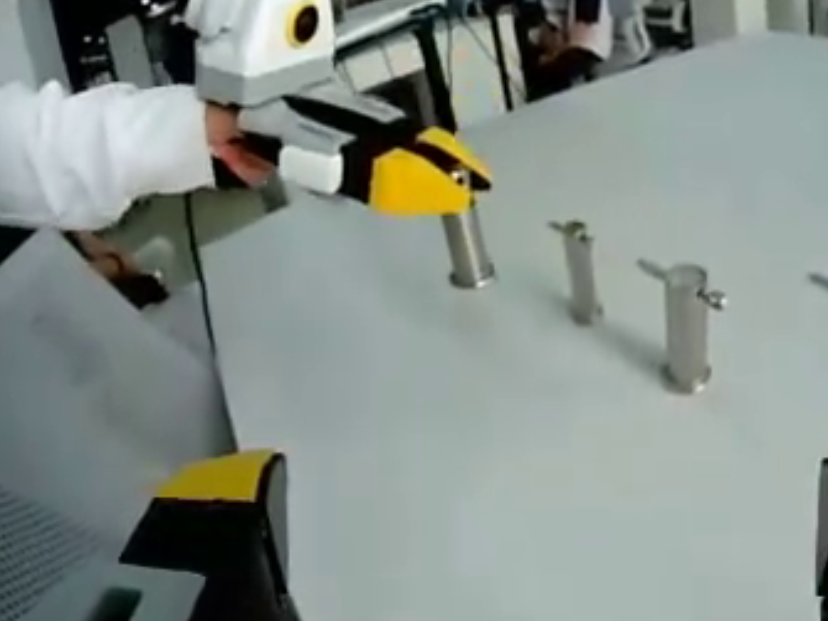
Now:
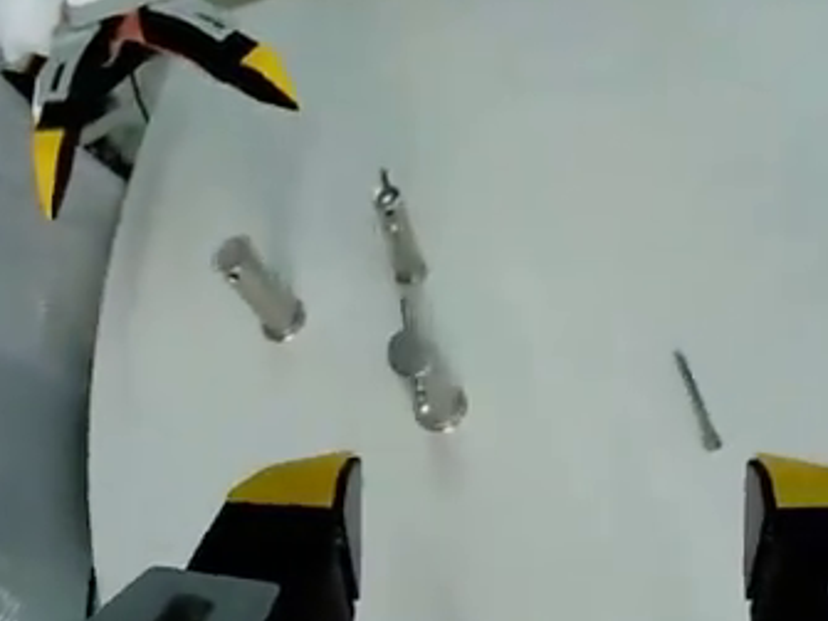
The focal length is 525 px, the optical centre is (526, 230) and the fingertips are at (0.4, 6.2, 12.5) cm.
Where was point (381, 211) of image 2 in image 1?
[573, 240]
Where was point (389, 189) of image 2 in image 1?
[571, 222]
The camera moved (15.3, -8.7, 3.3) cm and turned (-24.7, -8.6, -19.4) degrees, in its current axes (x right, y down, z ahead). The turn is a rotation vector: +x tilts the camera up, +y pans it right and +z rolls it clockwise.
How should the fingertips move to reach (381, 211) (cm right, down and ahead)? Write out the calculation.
In image 1: (573, 240)
Lens distortion: small
With the camera's turn undone = (573, 240) rotated by (24.7, 8.6, 19.4) degrees = (696, 34)
Parallax in x = 696 - 381 = 315 px
Pixels from centre = 696 - 526 = 170 px
Depth = (focal length * move right - pixels from centre * move ahead) / parallax = (525 * 15.3 - 170 * 3.3) / 315 = (8032.5 - 561) / 315 = 7471.5 / 315 = 23.7 cm
Right of the camera ≈ -6.7 cm
Down from the camera ≈ -0.9 cm
Offset = (right, down, depth) - fingertips = (-6.7, -0.9, 23.7) - (0.4, 6.2, 12.5) = (-7.1, -7.1, 11.2) cm
Would closing now pinch that exact spot? no
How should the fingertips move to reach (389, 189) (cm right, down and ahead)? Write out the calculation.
In image 1: (571, 222)
Lens distortion: small
With the camera's turn undone = (571, 222) rotated by (24.7, 8.6, 19.4) degrees = (702, 13)
Parallax in x = 702 - 389 = 313 px
Pixels from centre = 702 - 526 = 176 px
Depth = (focal length * move right - pixels from centre * move ahead) / parallax = (525 * 15.3 - 176 * 3.3) / 313 = (8032.5 - 580.8) / 313 = 7451.7 / 313 = 23.8 cm
Right of the camera ≈ -6.4 cm
Down from the camera ≈ -1.9 cm
Offset = (right, down, depth) - fingertips = (-6.4, -1.9, 23.8) - (0.4, 6.2, 12.5) = (-6.8, -8.1, 11.3) cm
Would closing now pinch that exact spot? no
